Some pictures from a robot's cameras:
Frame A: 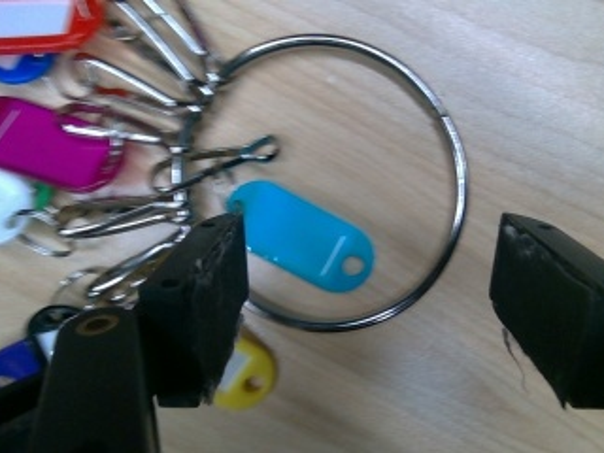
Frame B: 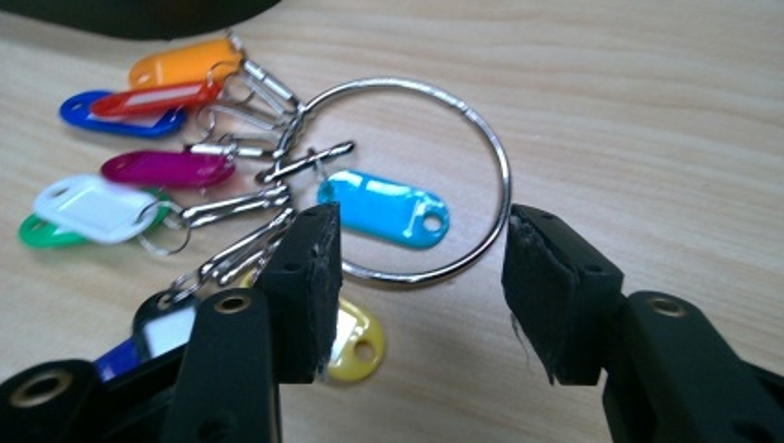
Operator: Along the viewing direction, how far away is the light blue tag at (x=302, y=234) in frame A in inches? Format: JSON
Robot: {"value_in": 4.9}
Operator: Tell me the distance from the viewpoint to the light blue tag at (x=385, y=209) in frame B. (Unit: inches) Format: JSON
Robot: {"value_in": 5.6}
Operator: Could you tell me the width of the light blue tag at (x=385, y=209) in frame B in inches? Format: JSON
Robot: {"value_in": 0.8}
